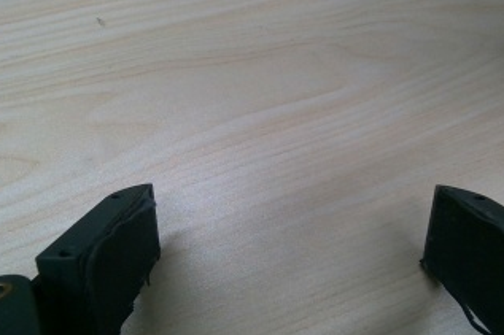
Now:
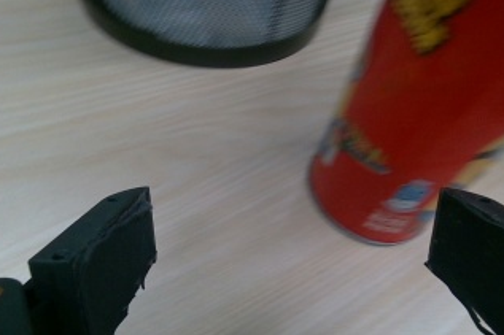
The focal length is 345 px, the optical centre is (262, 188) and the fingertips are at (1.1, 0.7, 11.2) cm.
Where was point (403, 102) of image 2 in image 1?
out of view
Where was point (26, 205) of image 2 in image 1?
[189, 100]
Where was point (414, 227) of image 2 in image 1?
out of view
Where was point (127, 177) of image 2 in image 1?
[299, 76]
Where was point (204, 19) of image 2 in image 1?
out of view
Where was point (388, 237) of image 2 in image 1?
out of view
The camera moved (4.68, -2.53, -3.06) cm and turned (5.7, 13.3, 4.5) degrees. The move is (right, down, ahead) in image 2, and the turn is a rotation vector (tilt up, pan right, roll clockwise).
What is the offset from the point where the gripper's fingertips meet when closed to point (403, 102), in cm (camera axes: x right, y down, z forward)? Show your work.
Match in image 1: out of view, so can't triangulate
Depth: about 11.5 cm
Right of the camera = (x - centre x) * depth / focal length = (403 - 262) * 11.5 / 345 = 4.7 cm
Down from the camera = (y - centre y) * depth / focal length = (102 - 188) * 11.5 / 345 = -2.9 cm
From the fingertips = (right, down, depth) - fingertips = (4.7, -2.9, 11.5) - (1.1, 0.7, 11.2) = (3.6, -3.6, 0.3) cm
Between the fingers? no
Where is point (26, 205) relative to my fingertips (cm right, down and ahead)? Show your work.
Match in image 1: (189, 100)
Lens distortion: small
Without the rotation = (189, 100) rotated by (-5.7, -13.3, -4.5) degrees = (96, 140)
Disparity in x = 96 - 26 = 70 px
Pixels from centre = 96 - 262 = -166 px
Depth = (focal length * move right - pixels from centre * move ahead) / disparity = (345 * 4.68 - (-166) * (-3.06)) / 70 = (1614.6 - 507.96) / 70 = 1106.64 / 70 = 15.8 cm
Right of the camera: about -11.0 cm
Down from the camera: about 0.8 cm
From the fingertips = (right, down, depth) - fingertips = (-11.0, 0.8, 15.8) - (1.1, 0.7, 11.2) = (-12.1, 0.1, 4.6) cm
Between the fingers? no
